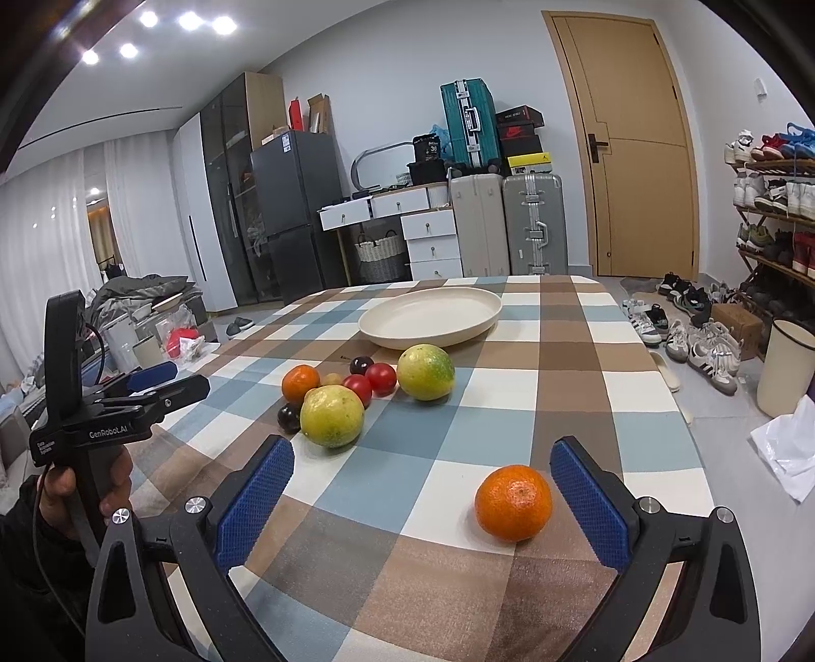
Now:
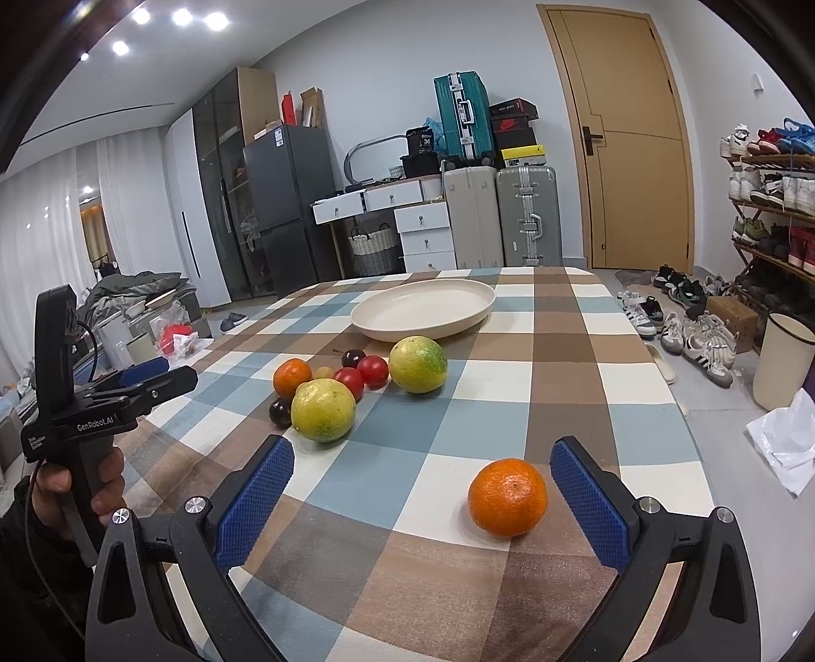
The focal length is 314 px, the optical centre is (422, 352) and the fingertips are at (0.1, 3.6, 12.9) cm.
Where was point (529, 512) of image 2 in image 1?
[534, 517]
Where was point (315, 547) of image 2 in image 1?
[322, 550]
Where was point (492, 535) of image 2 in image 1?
[498, 539]
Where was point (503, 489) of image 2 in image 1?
[509, 494]
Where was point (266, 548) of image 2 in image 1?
[273, 550]
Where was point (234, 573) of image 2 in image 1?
[236, 574]
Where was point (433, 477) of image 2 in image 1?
[440, 483]
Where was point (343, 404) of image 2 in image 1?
[352, 410]
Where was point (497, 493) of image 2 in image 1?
[503, 499]
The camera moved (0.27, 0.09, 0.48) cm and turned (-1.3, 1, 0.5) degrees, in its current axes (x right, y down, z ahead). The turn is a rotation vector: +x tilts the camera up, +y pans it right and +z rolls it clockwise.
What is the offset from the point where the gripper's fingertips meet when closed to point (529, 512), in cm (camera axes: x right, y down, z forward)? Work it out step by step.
In image 1: (534, 517)
Lens distortion: too large to triangulate
Estimated depth ~ 15.4 cm
Right of the camera ~ 6.1 cm
Down from the camera ~ 9.1 cm
From the fingertips = (right, down, depth) - fingertips = (6.1, 9.1, 15.4) - (0.1, 3.6, 12.9) = (6.0, 5.5, 2.5) cm
If I closed now, would that point be between the fingertips? no
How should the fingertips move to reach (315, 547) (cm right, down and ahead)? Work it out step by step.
In image 1: (322, 550)
Lens distortion: too large to triangulate
Estimated depth ~ 18.1 cm
Right of the camera ~ -7.6 cm
Down from the camera ~ 13.8 cm
From the fingertips = (right, down, depth) - fingertips = (-7.6, 13.8, 18.1) - (0.1, 3.6, 12.9) = (-7.7, 10.2, 5.2) cm
If I closed now, would that point be between the fingertips? no
